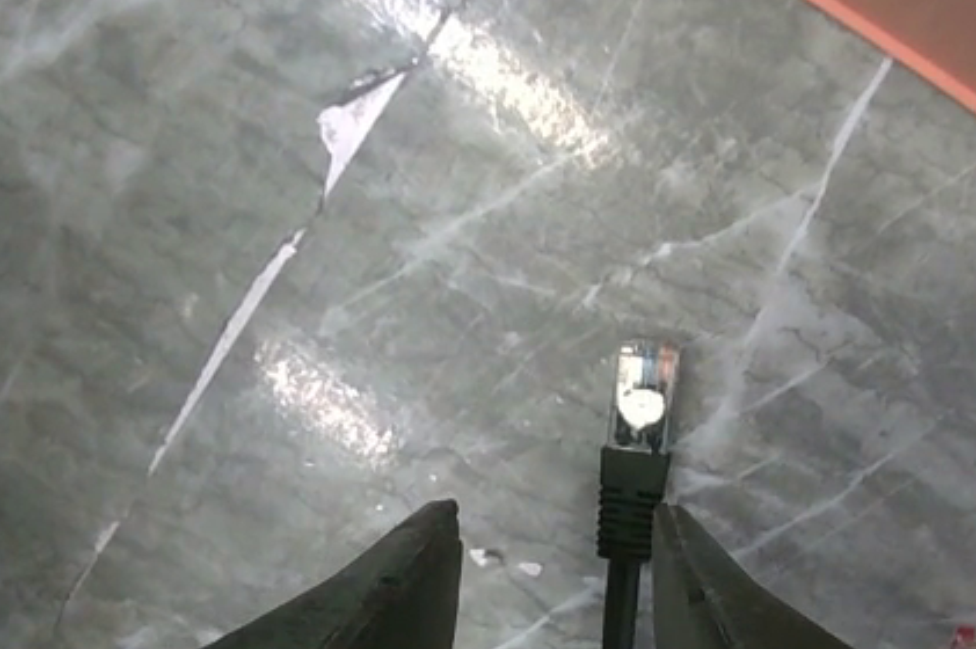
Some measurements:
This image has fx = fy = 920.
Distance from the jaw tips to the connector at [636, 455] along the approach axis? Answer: The connector at [636, 455] is 2.5 cm ahead.
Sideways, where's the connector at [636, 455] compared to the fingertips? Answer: About 1.5 cm right, I think.
